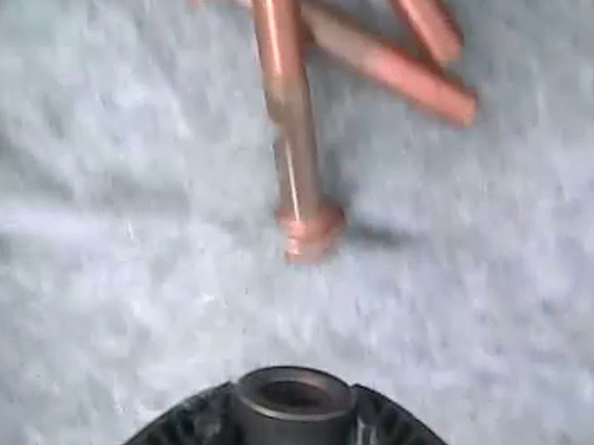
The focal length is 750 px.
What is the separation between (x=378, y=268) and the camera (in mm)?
196

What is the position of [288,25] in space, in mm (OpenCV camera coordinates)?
(-2, -41, 164)

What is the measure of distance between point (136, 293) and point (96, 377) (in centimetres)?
3.1

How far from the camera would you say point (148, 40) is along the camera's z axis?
180mm

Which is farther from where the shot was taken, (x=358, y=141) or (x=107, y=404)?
(x=107, y=404)

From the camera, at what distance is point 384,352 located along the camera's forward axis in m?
0.206

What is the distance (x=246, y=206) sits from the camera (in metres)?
0.193

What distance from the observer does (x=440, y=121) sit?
0.592 feet

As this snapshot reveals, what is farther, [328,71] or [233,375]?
[233,375]

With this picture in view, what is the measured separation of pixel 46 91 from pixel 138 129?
22mm

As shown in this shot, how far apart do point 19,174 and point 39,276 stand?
0.028 metres

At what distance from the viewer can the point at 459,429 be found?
215mm

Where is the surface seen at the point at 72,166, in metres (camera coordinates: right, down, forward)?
(-0.055, -0.013, 0.192)

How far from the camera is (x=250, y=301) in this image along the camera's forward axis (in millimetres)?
202

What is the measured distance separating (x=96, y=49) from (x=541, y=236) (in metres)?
0.117

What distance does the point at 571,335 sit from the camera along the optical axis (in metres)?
0.201

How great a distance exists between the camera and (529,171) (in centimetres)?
18.4

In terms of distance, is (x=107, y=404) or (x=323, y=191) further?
(x=107, y=404)

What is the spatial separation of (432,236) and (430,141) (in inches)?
0.99

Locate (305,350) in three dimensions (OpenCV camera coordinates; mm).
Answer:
(2, 36, 208)
